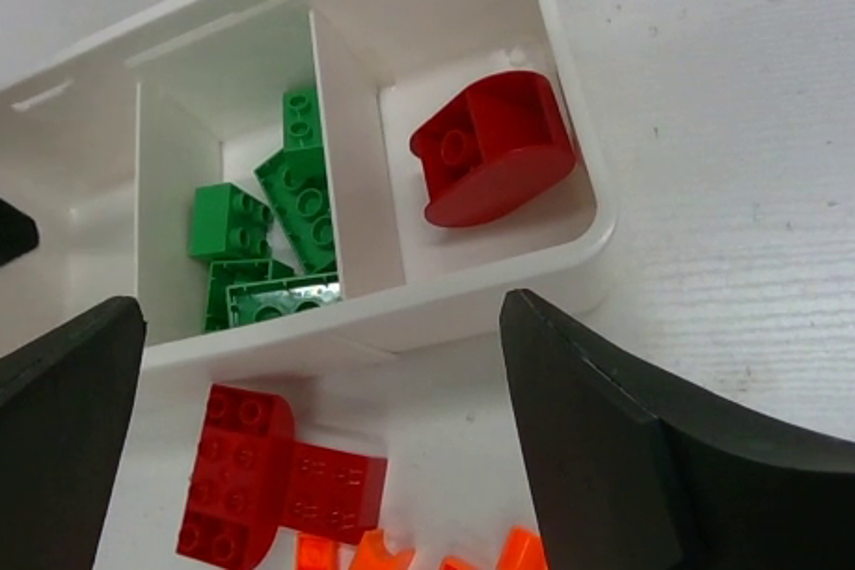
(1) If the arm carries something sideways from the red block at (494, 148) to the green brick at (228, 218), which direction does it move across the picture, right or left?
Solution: left
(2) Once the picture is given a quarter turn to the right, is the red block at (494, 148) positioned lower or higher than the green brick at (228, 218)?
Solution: lower
